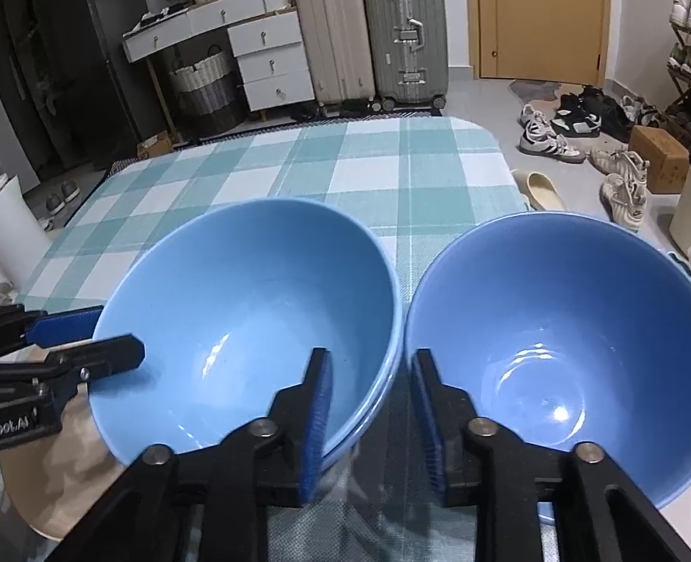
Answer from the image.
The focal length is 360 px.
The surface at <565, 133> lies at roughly 4.4 feet from the camera.
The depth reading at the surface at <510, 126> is 4.9 feet.
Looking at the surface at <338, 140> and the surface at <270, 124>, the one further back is the surface at <270, 124>.
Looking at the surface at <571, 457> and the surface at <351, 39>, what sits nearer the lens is the surface at <571, 457>.
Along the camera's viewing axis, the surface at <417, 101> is 5.6 feet out.
